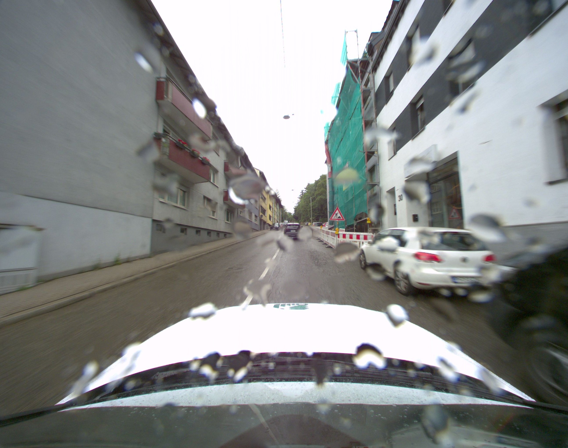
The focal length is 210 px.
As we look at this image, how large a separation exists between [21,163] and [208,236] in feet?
39.0

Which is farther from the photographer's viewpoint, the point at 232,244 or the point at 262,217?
the point at 262,217

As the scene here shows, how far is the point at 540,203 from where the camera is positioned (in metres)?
4.58

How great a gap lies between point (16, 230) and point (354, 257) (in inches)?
445

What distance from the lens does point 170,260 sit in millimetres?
8904

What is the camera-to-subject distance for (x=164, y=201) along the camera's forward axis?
1111 centimetres

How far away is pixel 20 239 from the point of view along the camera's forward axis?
15.9 ft

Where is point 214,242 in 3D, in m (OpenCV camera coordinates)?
(-5.99, 1.55, 17.33)

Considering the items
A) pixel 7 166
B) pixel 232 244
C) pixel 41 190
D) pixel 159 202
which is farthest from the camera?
pixel 232 244

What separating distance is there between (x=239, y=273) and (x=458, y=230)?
581 centimetres

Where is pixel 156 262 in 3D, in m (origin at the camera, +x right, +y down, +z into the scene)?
(-5.23, 1.57, 8.45)

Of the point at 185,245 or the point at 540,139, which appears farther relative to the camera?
the point at 185,245

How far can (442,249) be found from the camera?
4.17 meters

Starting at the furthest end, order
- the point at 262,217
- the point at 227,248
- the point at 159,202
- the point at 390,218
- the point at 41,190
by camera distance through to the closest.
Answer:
1. the point at 262,217
2. the point at 227,248
3. the point at 390,218
4. the point at 159,202
5. the point at 41,190

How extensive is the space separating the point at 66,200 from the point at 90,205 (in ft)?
2.25

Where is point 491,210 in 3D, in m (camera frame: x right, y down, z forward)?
(5.63, -0.35, 5.88)

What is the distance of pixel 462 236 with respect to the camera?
4289 millimetres

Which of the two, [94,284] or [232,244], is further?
[232,244]

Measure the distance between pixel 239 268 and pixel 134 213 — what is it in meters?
5.08

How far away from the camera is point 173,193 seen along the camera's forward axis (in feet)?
39.3

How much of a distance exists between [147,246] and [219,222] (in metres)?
9.21

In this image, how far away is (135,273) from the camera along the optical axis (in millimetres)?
6778

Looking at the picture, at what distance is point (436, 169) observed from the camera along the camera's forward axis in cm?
870
